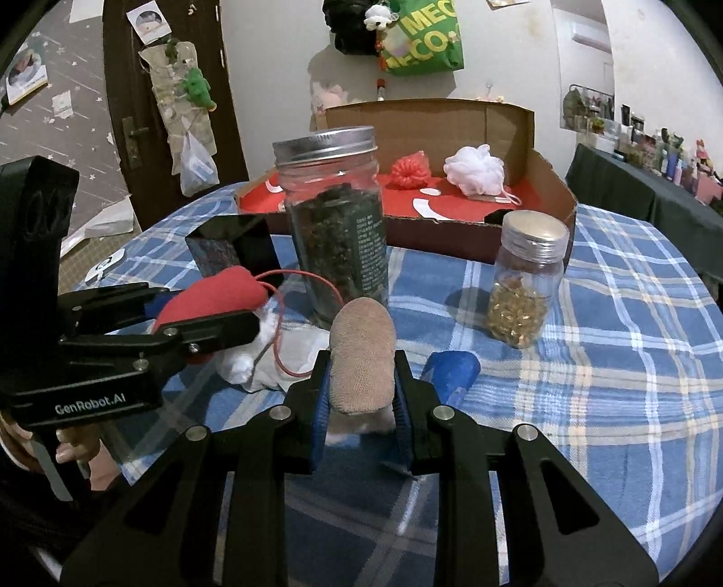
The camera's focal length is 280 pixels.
Question: So how far away from us is the surface at (x=261, y=141) in this picture, in centimetres?
Answer: 144.9 cm

Question: Report the depth value at the surface at (x=189, y=375). In centimetres, please.
Answer: 16.6 cm

Question: is the surface at (x=513, y=354) more distant from the lens than the surface at (x=475, y=426)
Answer: yes

Question: Tell me the distance from the viewpoint to the surface at (x=448, y=239). In centimetres, please.
Answer: 22.6 cm

Question: At what distance from the camera does the surface at (x=261, y=117) appear, in centimetres?
Answer: 134.5 cm

Question: How far apart, point to point, are the surface at (x=289, y=133) and the surface at (x=448, y=239), in centimetres?
Answer: 147.9 cm

Question: What's the depth to the surface at (x=289, y=133), in centimetres?
Answer: 136.0 cm

Question: The surface at (x=189, y=375) from the surface at (x=513, y=354), distance, in centimetres?
Answer: 22.0 cm

